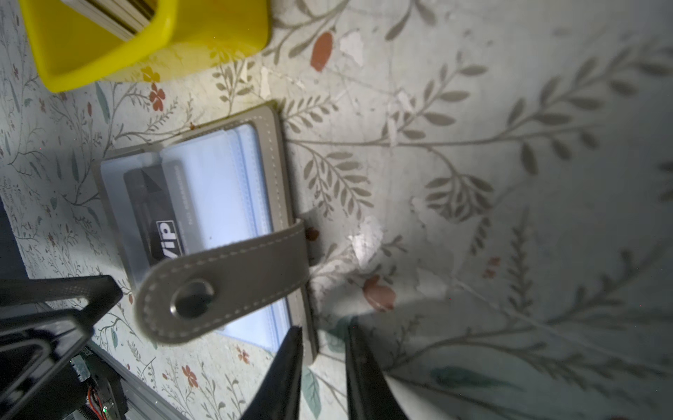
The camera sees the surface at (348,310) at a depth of 0.09m.
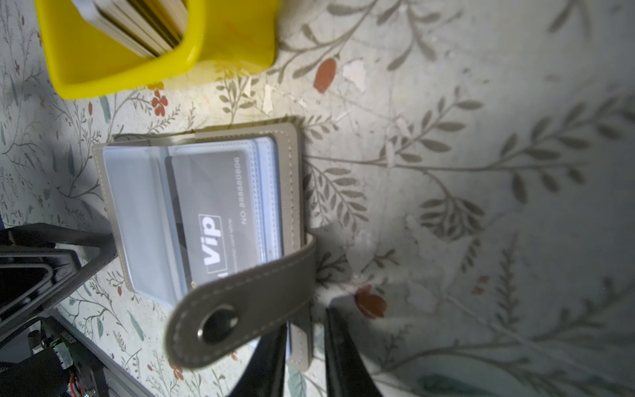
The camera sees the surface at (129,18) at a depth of 0.07m.
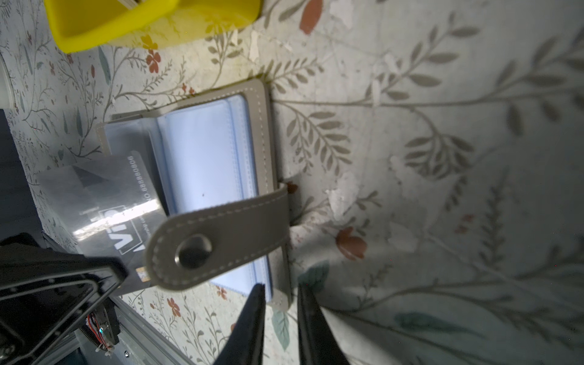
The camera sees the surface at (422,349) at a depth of 0.08m.
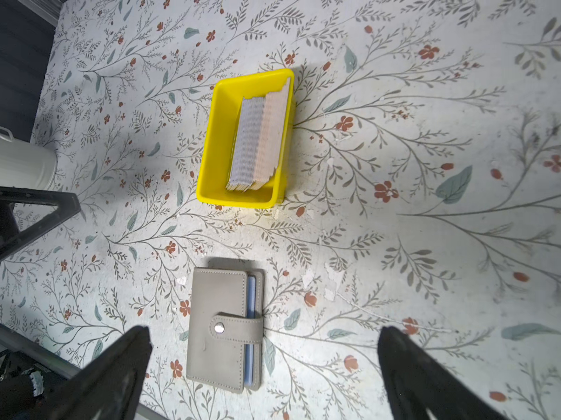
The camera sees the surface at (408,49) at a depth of 0.23m.
